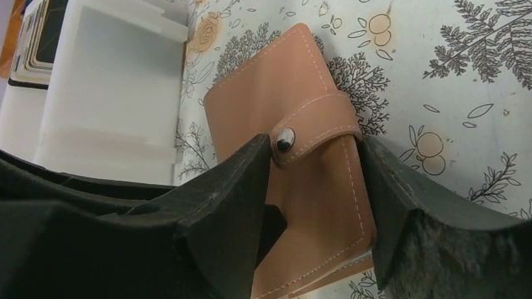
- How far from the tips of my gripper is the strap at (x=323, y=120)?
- 1.7 cm
